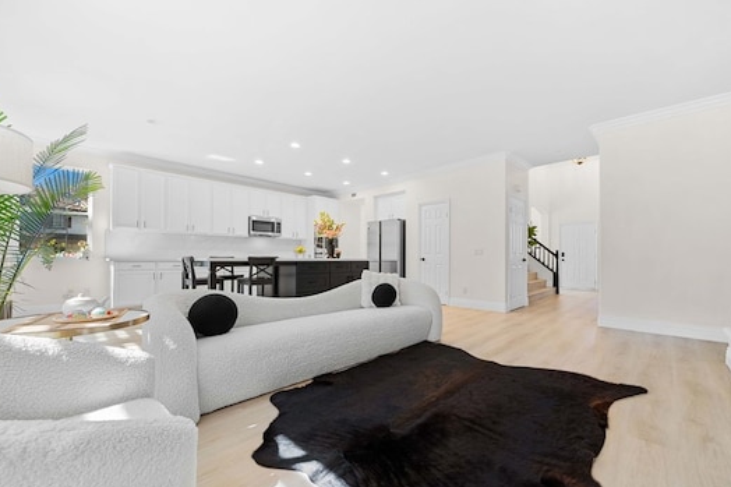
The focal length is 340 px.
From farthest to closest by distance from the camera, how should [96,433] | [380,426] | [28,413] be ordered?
1. [380,426]
2. [28,413]
3. [96,433]

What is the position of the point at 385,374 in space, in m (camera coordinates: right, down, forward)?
(0.16, 0.99, 2.49)

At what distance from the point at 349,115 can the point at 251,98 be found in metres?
1.10

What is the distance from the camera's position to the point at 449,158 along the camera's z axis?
5.82 m

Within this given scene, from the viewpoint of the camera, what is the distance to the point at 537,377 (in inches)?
96.0

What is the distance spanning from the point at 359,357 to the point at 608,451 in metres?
1.69

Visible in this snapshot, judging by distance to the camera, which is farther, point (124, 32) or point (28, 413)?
point (124, 32)

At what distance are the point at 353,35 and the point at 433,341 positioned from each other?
283cm

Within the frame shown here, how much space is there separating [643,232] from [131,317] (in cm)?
513

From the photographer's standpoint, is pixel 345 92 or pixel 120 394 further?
pixel 345 92

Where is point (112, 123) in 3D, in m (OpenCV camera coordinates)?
(-3.21, -1.52, 4.53)

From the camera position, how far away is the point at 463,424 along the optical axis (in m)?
1.76

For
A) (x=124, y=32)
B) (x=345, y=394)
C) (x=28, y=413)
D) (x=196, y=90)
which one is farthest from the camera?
(x=196, y=90)

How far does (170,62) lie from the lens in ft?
10.2

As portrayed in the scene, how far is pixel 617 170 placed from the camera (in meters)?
4.18

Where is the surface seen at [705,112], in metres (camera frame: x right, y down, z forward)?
(3.76, -1.44, 3.59)

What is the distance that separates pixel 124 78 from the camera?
3.40 m

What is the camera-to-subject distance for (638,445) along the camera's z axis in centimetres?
156

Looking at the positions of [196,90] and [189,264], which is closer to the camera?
[196,90]

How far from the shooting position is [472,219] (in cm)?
591

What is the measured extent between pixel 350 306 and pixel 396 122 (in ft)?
8.02

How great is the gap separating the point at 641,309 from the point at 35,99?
287 inches

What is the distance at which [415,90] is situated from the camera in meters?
3.50
